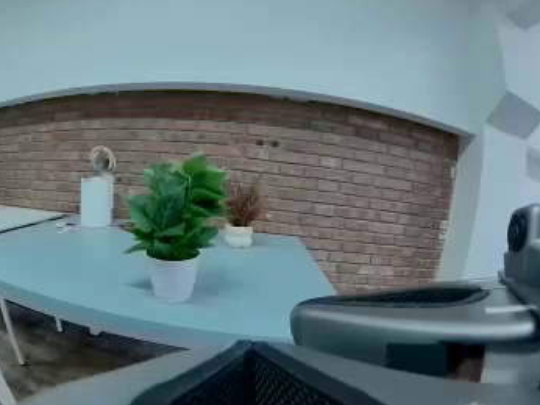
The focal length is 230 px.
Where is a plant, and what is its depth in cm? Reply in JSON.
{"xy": [186, 196], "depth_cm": 39.3}
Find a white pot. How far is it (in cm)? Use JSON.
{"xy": [172, 279], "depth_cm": 40.9}
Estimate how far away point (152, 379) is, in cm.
7.1
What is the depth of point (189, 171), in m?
0.395
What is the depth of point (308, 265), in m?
0.727
